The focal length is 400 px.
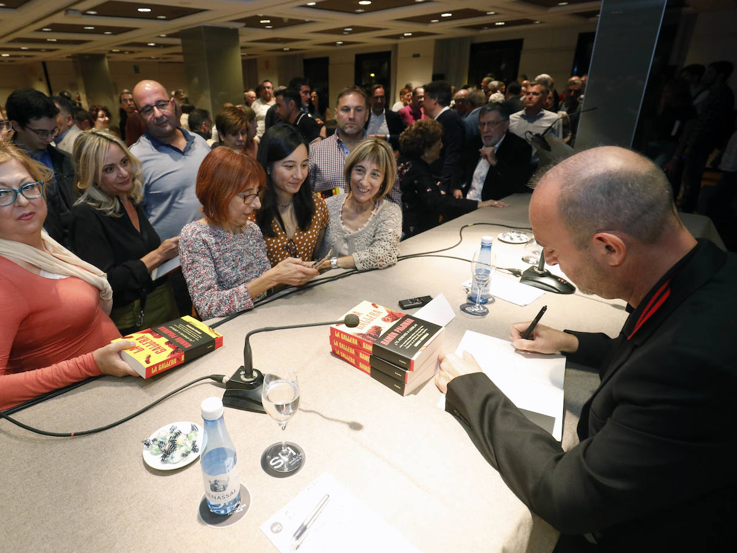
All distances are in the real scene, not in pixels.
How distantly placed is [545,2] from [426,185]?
546 centimetres

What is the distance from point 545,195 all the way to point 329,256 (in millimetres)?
1289

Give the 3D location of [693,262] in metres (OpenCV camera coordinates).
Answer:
(0.68, -0.03, 0.88)

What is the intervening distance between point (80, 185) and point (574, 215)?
2130 millimetres

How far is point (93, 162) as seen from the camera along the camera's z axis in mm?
1897

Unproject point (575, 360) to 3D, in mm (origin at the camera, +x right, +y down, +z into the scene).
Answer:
(681, 278, 1363)

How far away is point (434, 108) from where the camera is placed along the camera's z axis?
4.60 m

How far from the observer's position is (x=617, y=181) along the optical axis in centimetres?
92

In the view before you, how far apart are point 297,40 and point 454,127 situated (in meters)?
8.64

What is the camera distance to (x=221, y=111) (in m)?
3.40

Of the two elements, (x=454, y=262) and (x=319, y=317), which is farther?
(x=454, y=262)

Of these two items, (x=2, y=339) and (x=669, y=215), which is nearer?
(x=669, y=215)

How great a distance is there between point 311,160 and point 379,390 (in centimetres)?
240

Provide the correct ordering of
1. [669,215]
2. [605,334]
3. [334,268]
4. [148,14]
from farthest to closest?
1. [148,14]
2. [334,268]
3. [605,334]
4. [669,215]

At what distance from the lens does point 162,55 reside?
1358 cm

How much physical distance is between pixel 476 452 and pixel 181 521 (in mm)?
681

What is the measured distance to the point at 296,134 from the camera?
211cm

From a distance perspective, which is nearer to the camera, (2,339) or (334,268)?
(2,339)

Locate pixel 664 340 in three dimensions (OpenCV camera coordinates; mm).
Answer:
(571, 124, 806)

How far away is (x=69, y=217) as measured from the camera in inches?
74.8

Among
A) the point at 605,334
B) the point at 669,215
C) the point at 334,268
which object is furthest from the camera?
the point at 334,268

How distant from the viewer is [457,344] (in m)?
1.42

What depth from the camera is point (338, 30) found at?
9020 millimetres
